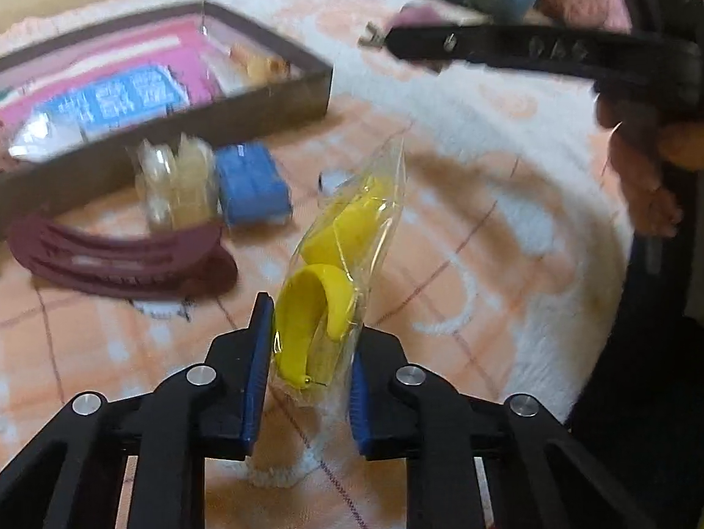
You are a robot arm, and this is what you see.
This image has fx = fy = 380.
> The dark red hair clip — depth?
(A) 0.149 metres (B) 0.258 metres (C) 0.086 metres
A
> What does the blue case measure across?
(A) 0.031 metres (B) 0.019 metres
A
> Camera-to-blanket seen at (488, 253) range?
(A) 0.084 metres (B) 0.173 metres
B
